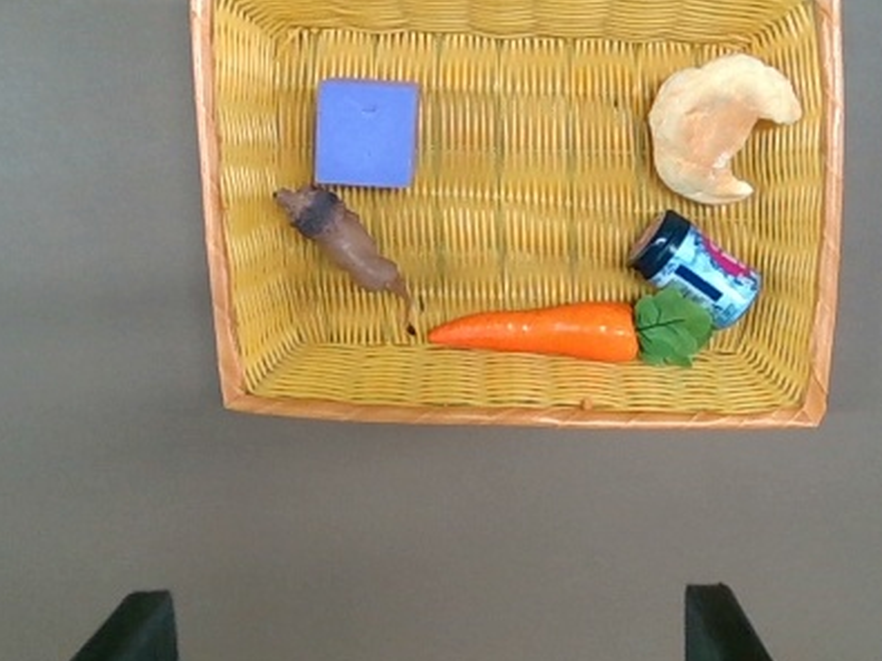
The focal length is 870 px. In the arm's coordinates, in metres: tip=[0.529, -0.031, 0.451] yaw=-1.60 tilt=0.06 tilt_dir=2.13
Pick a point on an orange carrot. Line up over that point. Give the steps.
Orange carrot: at (588, 331)
Spot straight below the gripper: (504, 274)
Offset right in the image: about 0.057 m
Offset up in the image: about -0.035 m
Image right, in the arm's axes = (cos(yaw), sin(yaw)) = (cos(-1.60), sin(-1.60)) = (-0.029, -1.000)
Image up, in the arm's axes = (-sin(yaw), cos(yaw)) = (1.000, -0.029)
Move = offset right * image right + offset up * image up = 0.057 * (-0.029, -1.000) + (-0.035) * (1.000, -0.029) = (-0.037, -0.056) m
New position = tip + move = (0.529, -0.031) + (-0.037, -0.056) = (0.492, -0.087) m
Length of the move = sqrt((-0.037)^2 + (-0.056)^2) = 0.067 m
Lined up to begin with (within 0.02 m)? 0.067 >= 0.02, so no
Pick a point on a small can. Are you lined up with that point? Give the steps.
Small can: at (673, 253)
Spot straight below the gripper: (504, 274)
Offset right in the image: about 0.111 m
Offset up in the image: about 0.018 m
Image right, in the arm's axes = (cos(yaw), sin(yaw)) = (cos(-1.60), sin(-1.60)) = (-0.029, -1.000)
Image up, in the arm's axes = (-sin(yaw), cos(yaw)) = (1.000, -0.029)
Move = offset right * image right + offset up * image up = 0.111 * (-0.029, -1.000) + 0.018 * (1.000, -0.029) = (0.015, -0.112) m
New position = tip + move = (0.529, -0.031) + (0.015, -0.112) = (0.544, -0.143) m
Length of the move = sqrt(0.015^2 + (-0.112)^2) = 0.113 m
Lined up (within 0.02 m)? 0.113 >= 0.02, so no
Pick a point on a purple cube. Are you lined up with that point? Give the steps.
Purple cube: at (365, 141)
Spot straight below the gripper: (504, 274)
Offset right in the image: about -0.084 m
Offset up in the image: about 0.091 m
Image right, in the arm's axes = (cos(yaw), sin(yaw)) = (cos(-1.60), sin(-1.60)) = (-0.029, -1.000)
Image up, in the arm's axes = (-sin(yaw), cos(yaw)) = (1.000, -0.029)
Move = offset right * image right + offset up * image up = -0.084 * (-0.029, -1.000) + 0.091 * (1.000, -0.029) = (0.093, 0.081) m
New position = tip + move = (0.529, -0.031) + (0.093, 0.081) = (0.622, 0.050) m
Length of the move = sqrt(0.093^2 + 0.081^2) = 0.123 m
Lined up (within 0.02 m)? 0.123 >= 0.02, so no
